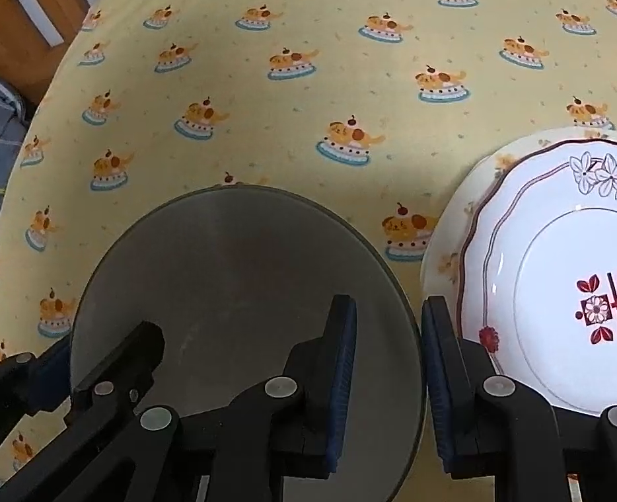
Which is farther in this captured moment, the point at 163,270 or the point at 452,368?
the point at 163,270

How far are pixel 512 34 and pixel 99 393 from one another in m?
0.356

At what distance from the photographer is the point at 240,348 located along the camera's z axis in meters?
0.165

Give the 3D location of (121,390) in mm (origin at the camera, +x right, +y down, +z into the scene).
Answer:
(-62, 46, 118)

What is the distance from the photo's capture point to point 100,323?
14.3cm

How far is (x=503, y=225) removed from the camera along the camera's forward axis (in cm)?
17.3

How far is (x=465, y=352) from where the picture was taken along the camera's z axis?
9.2 centimetres

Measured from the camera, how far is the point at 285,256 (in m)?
0.150

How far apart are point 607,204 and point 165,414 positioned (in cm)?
22.7

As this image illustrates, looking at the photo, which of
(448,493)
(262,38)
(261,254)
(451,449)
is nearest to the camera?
(451,449)

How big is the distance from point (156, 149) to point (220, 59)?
0.093 metres

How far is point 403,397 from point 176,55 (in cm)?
33.1

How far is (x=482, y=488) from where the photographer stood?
0.175 m

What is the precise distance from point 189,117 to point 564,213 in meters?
0.264

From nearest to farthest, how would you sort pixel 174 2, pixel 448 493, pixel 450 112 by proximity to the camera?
1. pixel 448 493
2. pixel 450 112
3. pixel 174 2

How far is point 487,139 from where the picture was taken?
24.0 centimetres

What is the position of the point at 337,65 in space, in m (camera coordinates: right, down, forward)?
(0.019, -0.137, 0.282)

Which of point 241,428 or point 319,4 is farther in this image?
point 319,4

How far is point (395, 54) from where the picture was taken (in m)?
0.277

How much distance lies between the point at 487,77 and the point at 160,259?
0.251 m

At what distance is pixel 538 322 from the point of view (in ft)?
0.575

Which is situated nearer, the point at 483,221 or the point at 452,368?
the point at 452,368

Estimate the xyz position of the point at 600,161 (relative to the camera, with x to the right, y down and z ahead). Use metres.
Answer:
(0.154, -0.045, 0.172)
